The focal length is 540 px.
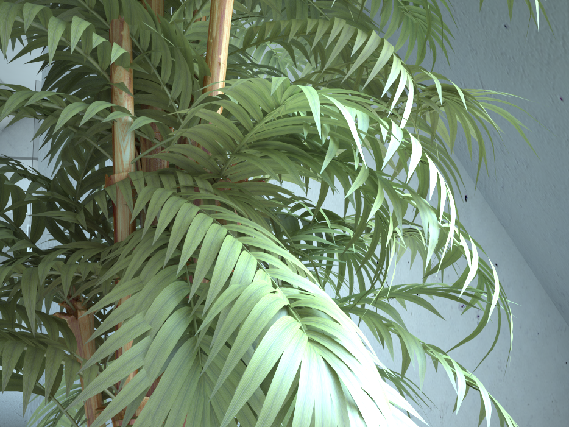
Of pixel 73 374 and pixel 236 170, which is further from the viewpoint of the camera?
pixel 236 170

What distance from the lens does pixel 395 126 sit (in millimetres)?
486

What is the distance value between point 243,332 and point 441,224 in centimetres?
38

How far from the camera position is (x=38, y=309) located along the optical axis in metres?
0.66

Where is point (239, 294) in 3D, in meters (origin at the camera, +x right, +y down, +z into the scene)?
(-0.03, 0.05, 0.36)

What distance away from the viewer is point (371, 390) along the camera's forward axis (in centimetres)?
30

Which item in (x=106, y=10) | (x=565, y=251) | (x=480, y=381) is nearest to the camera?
(x=106, y=10)

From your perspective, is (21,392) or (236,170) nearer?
(236,170)

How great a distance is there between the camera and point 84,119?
50 centimetres

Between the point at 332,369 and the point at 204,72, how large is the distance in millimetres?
385

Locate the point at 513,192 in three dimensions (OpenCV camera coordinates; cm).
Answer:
(73, -7, 173)

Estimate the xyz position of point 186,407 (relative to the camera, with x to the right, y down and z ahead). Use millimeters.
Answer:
(-62, 123, 340)

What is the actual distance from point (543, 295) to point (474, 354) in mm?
335

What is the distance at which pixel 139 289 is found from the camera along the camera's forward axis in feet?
1.32

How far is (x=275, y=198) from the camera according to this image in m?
0.72

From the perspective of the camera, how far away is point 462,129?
1.76 metres

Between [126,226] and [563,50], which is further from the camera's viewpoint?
[563,50]

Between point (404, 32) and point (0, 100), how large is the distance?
1.85ft

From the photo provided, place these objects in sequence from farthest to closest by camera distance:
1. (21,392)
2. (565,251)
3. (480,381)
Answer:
(480,381) > (565,251) > (21,392)

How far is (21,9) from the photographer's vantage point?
1.57 ft

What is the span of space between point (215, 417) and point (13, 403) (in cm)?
147

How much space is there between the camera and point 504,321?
1883 millimetres

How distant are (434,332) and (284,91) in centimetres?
158
